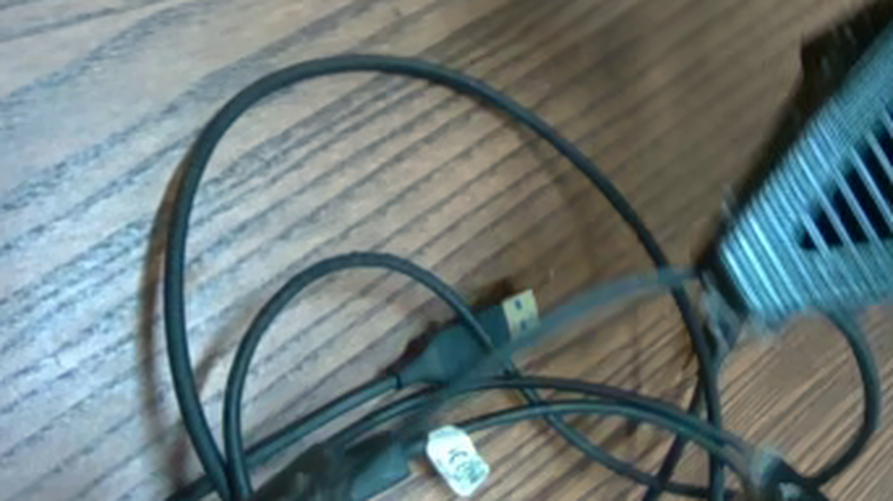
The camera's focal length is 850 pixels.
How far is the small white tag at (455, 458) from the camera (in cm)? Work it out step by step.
Real size: about 1.9 cm
Edges: (436, 429), (476, 490)
Size in the image = sqrt((476 - 436)^2 + (490 - 429)^2) = 73 px
Distance from the camera = focal length * real size / size in the image = 850 * 1.9 / 73 = 22.1 cm
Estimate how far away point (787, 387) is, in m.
0.30
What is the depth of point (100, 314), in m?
0.18
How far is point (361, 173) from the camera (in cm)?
22.7
